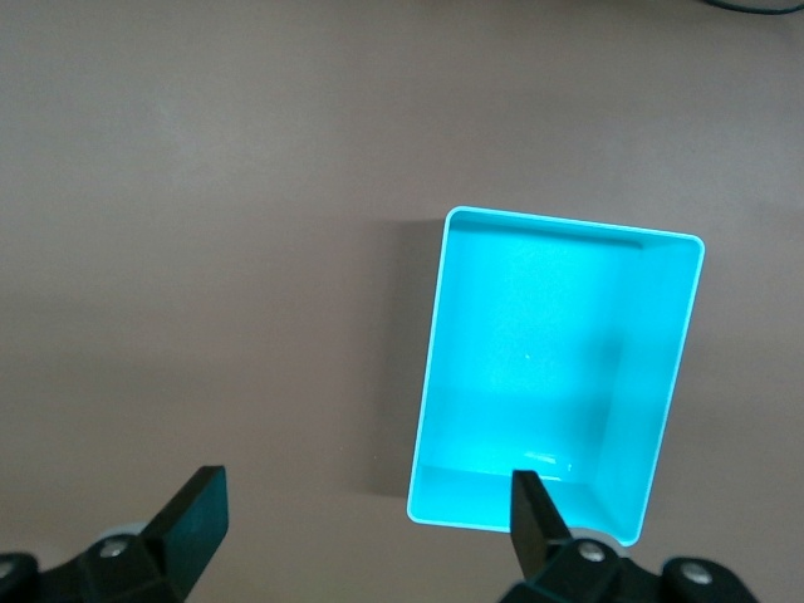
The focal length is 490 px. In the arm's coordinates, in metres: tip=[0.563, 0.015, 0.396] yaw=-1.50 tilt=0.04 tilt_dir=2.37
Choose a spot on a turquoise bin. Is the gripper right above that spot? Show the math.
Turquoise bin: pixel (562, 314)
Going straight down, the gripper lands at: (402, 305)
Gap right in the image: about 0.184 m
Gap up in the image: about -0.012 m
Image right, in the arm's axes = (cos(yaw), sin(yaw)) = (cos(-1.50), sin(-1.50)) = (0.071, -0.997)
Image up, in the arm's axes = (-sin(yaw), cos(yaw)) = (0.997, 0.071)
Move = gap right * image right + gap up * image up = 0.184 * (0.071, -0.997) + (-0.012) * (0.997, 0.071) = (0.001, -0.184) m
New position = tip + move = (0.563, 0.015) + (0.001, -0.184) = (0.564, -0.169) m
Length of the move = sqrt(0.001^2 + (-0.184)^2) = 0.184 m
Lined up (within 0.02 m)? 0.184 >= 0.02, so no
